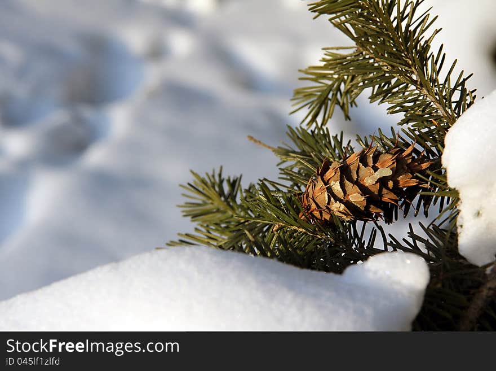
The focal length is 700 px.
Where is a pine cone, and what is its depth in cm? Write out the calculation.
Position in the image: (364, 185)
Edge pixels: (302, 203), (432, 162)
Apparent span = √((432 - 302)² + (203 - 162)²) = 136 px
True span ≈ 6.5 cm
Distance from the camera = focal length × true span / apparent span = 700 × 6.5 / 136 = 33.5 cm
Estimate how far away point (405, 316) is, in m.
0.259
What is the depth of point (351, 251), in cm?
33.4
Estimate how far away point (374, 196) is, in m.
0.331
